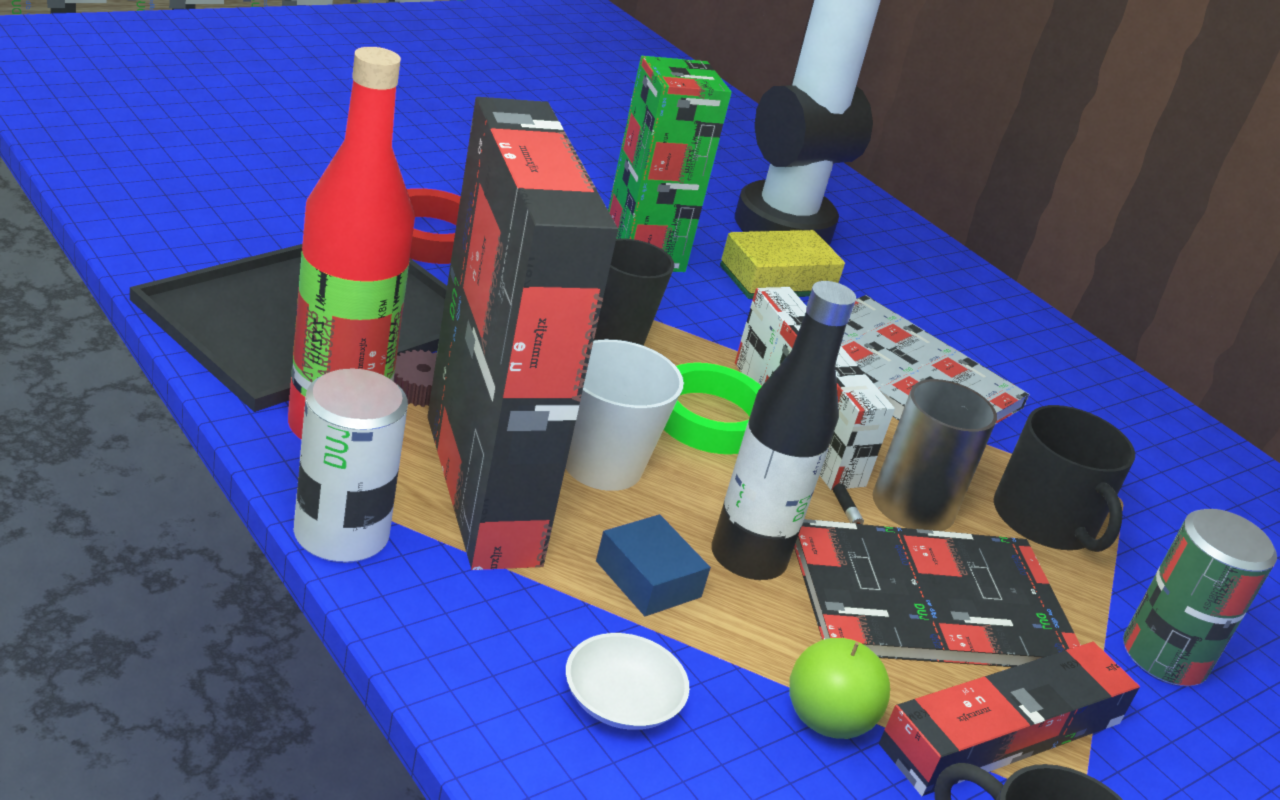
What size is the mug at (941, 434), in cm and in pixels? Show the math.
Physical span ≈ 12.2 cm
Opposite edges: (905, 526), (961, 385)
Span in pixels = sqrt((961 - 905)^2 + (526 - 385)^2) = 152 px
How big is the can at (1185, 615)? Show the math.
Physical span ≈ 13.4 cm
Opposite edges: (1151, 676), (1243, 518)
Span in pixels = sqrt((1243 - 1151)^2 + (676 - 518)^2) = 183 px
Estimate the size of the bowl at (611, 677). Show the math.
Physical span ≈ 8.1 cm
Opposite edges: (566, 666), (687, 696)
Span in pixels = sqrt((687 - 566)^2 + (696 - 666)^2) = 125 px
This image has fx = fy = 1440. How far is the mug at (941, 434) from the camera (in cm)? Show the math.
Depth = focal length * physical span / span in pixels = 1440 * 12.2 / 152 = 115.6 cm
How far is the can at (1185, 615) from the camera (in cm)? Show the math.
Depth = focal length * physical span / span in pixels = 1440 * 13.4 / 183 = 105.4 cm
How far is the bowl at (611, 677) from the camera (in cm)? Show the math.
Depth = focal length * physical span / span in pixels = 1440 * 8.1 / 125 = 93.3 cm
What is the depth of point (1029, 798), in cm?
86.7
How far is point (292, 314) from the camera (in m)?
1.220
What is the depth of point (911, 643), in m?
1.018
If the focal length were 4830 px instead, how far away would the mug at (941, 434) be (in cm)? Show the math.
Depth = focal length * physical span / span in pixels = 4830 * 12.2 / 152 = 387.7 cm
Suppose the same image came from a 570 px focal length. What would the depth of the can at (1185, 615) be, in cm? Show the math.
Depth = focal length * physical span / span in pixels = 570 * 13.4 / 183 = 41.7 cm
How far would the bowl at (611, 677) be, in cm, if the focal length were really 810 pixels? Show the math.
Depth = focal length * physical span / span in pixels = 810 * 8.1 / 125 = 52.5 cm
